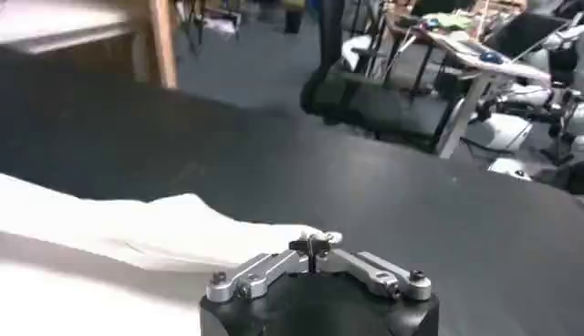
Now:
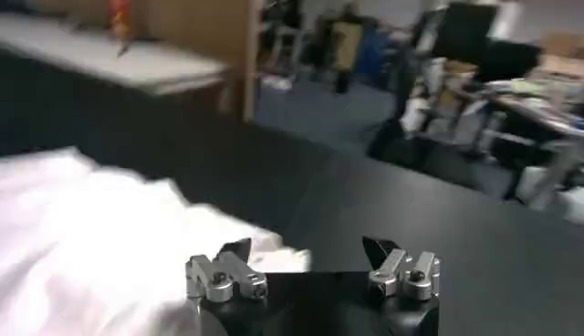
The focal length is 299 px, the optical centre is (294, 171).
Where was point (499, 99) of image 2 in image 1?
[427, 33]
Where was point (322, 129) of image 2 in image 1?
[269, 74]
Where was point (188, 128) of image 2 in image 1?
[46, 90]
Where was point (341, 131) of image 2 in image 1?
[289, 75]
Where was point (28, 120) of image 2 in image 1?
out of view
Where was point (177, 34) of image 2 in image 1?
out of view
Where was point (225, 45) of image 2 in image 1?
out of view
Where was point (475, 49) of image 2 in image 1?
out of view
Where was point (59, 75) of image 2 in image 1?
out of view
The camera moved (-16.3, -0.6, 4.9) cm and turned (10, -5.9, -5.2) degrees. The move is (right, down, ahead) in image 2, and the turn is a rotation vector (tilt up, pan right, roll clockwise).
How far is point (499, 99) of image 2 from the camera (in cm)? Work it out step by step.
In image 1: (427, 33)
Lens distortion: small
With the camera's turn undone = (427, 33) rotated by (-10, 5.9, 5.2) degrees = (466, 100)
Parallax in x = 466 - 499 = -33 px
Pixels from centre = 466 - 294 = 172 px
Depth = (focal length * move right - pixels from centre * move ahead) / parallax = (299 * (-16.3) - 172 * 4.9) / (-33) = (-4873.7 - 842.8) / (-33) = -5716.5 / (-33) = 173.2 cm
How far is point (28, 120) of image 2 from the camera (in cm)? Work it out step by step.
In image 1: out of view, so can't triangulate
Depth: about 38.5 cm
